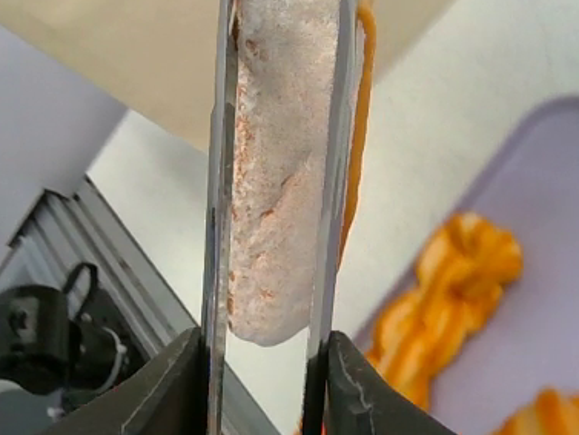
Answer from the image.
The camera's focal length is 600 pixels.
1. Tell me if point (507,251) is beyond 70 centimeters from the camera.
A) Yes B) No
B) No
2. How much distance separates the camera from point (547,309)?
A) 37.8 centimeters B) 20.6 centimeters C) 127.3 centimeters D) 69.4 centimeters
A) 37.8 centimeters
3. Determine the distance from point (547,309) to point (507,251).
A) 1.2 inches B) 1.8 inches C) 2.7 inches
B) 1.8 inches
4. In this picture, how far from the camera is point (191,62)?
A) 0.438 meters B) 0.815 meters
A) 0.438 meters
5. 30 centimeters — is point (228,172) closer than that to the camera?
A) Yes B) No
A) Yes
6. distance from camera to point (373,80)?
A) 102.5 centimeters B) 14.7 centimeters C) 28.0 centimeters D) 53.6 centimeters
D) 53.6 centimeters
